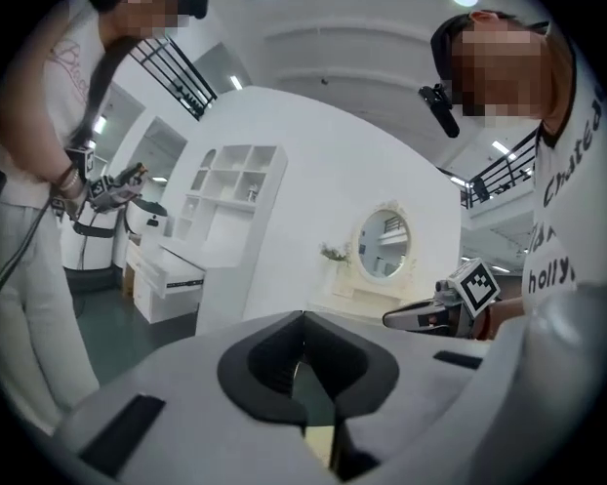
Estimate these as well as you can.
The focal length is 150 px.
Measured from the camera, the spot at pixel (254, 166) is one hundred thirty-three centimetres away.
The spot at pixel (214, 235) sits one hundred forty-eight centimetres from the camera.
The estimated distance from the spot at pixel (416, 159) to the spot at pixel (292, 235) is one hundred fifty-six centimetres.
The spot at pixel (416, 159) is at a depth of one hundred twenty-three centimetres.
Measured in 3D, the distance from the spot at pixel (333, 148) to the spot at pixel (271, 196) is eighty-three centimetres.
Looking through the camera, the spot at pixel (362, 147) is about one hundred thirty-four centimetres away.
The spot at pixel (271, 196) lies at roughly one hundred thirty-two centimetres from the camera.
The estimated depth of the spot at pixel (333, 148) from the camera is one hundred thirty-nine centimetres.
